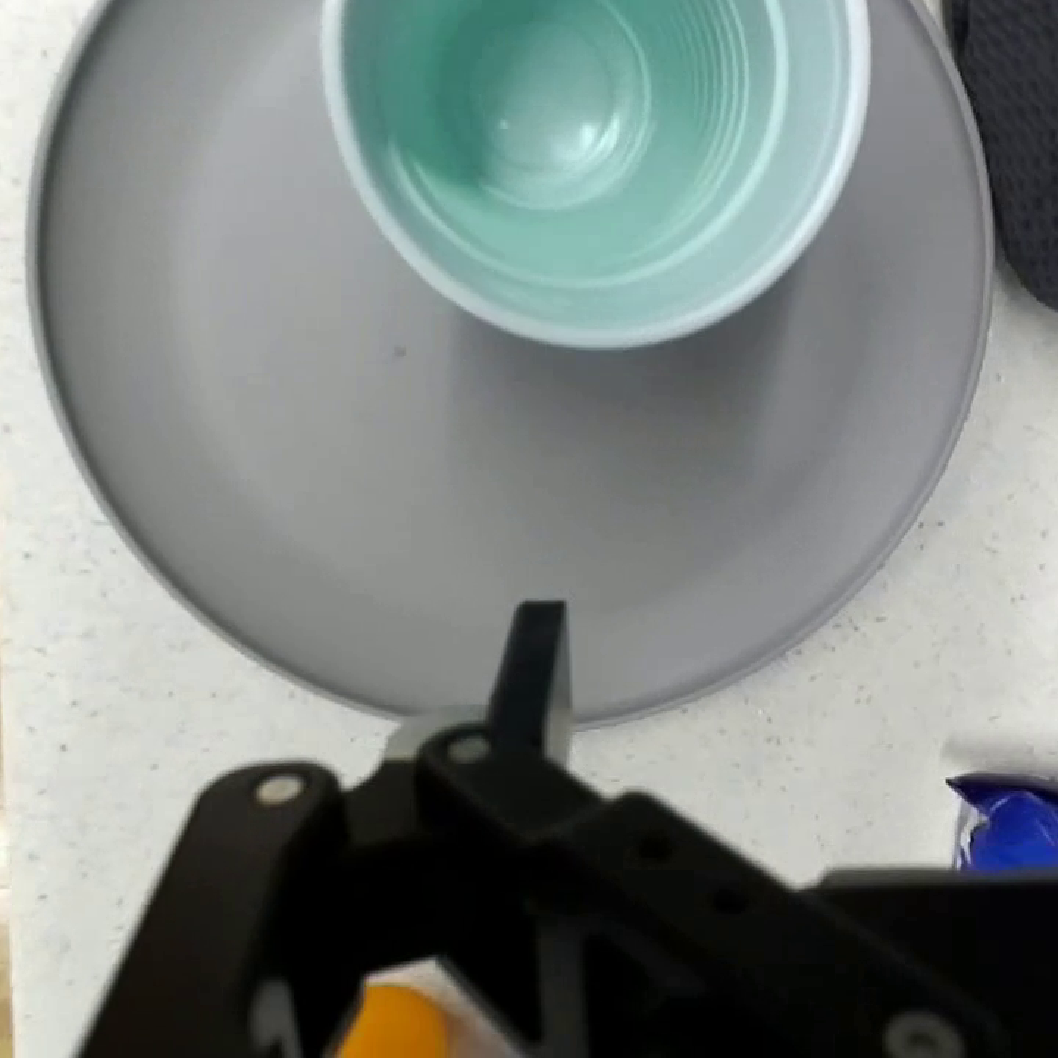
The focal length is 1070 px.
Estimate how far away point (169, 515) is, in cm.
30.4
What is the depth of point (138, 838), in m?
0.35
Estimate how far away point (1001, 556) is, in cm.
37.9
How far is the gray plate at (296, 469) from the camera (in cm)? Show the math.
Physical size: about 26.5 cm
Edges: (46, 360), (979, 360)
Apparent size = 979 - 46 = 933 px
Depth = focal length * physical size / apparent size = 1070 * 26.5 / 933 = 30.4 cm
